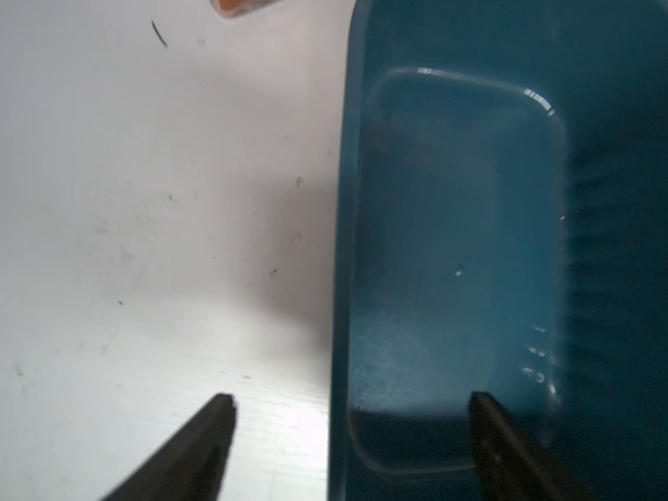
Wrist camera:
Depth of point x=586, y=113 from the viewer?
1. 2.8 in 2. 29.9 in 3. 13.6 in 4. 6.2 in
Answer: 4
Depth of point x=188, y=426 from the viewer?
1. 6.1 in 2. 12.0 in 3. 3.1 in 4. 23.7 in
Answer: 3
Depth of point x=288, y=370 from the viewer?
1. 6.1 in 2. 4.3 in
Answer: 1
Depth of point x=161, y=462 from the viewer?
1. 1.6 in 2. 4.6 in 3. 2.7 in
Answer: 3
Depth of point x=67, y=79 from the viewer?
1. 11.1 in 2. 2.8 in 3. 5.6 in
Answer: 3
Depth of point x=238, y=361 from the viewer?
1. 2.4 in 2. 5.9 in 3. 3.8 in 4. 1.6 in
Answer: 2
